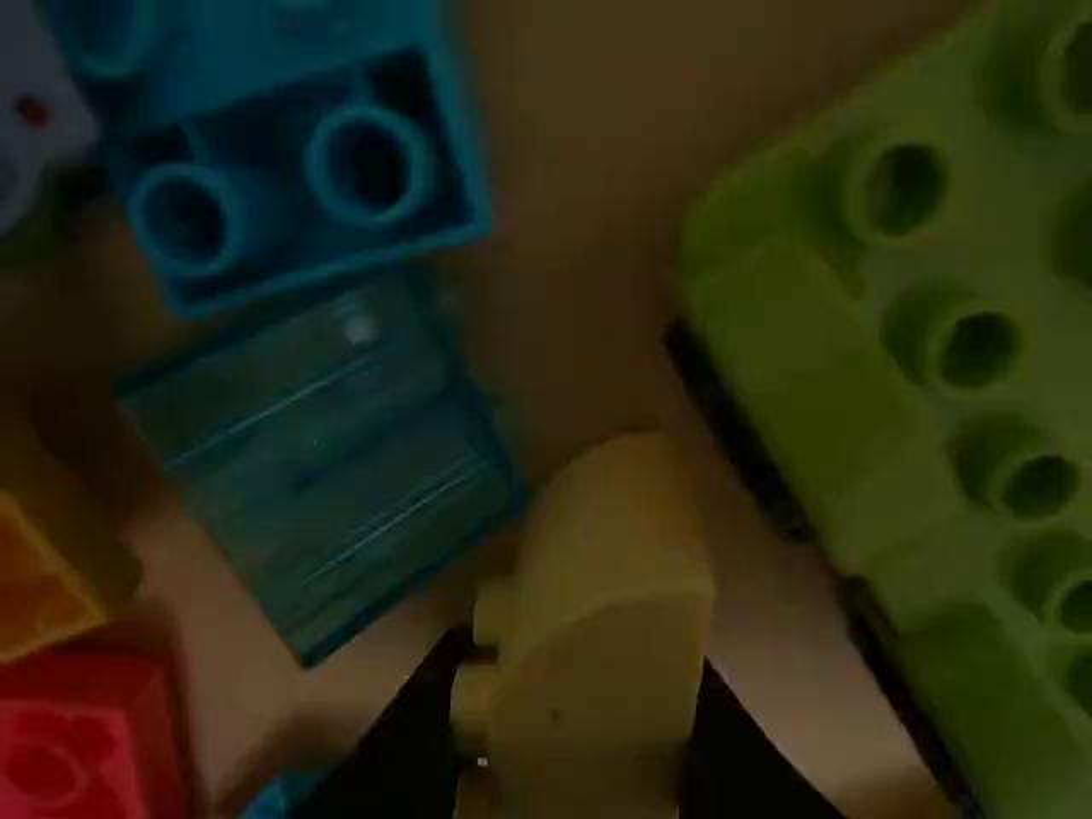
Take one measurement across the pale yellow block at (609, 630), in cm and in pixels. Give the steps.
Physical span ~ 2.5 cm
Edge pixels: (479, 608), (704, 647)
Span in the image = sqrt((704 - 479)**2 + (647 - 608)**2) = 228 px
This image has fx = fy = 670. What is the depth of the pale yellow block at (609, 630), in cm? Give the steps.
Distance = focal length * physical span / span in the image = 670 * 2.5 / 228 = 7.3 cm
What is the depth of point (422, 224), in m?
0.06
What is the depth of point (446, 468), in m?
0.07
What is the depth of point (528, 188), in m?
0.07
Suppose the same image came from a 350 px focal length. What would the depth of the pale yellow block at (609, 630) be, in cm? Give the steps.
Distance = focal length * physical span / span in the image = 350 * 2.5 / 228 = 3.8 cm
